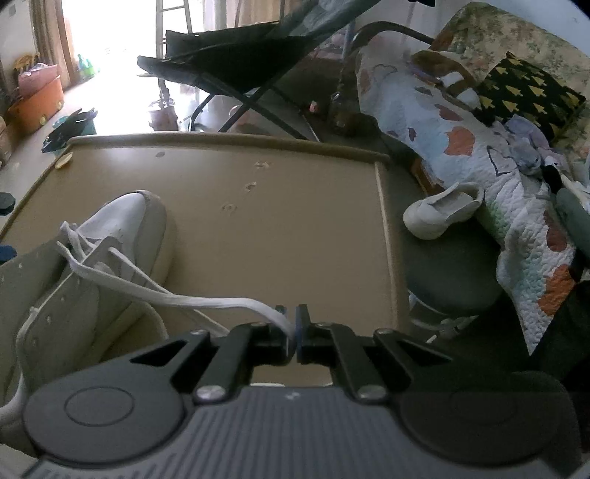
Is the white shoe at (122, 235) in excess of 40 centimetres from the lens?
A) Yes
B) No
B)
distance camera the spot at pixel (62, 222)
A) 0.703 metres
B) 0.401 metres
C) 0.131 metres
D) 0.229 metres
D)
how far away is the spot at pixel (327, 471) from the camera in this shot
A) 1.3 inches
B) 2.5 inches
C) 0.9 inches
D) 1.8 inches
A)
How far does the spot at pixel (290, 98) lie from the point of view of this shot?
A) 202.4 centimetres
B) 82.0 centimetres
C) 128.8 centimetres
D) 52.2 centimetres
C)
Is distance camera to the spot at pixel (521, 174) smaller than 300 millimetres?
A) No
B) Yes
A)
